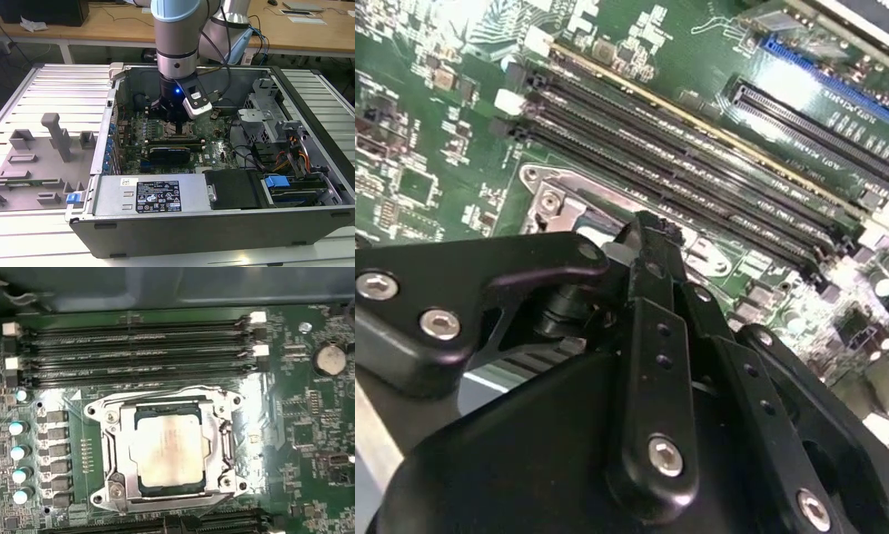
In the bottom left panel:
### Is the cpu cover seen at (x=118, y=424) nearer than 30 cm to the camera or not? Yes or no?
yes

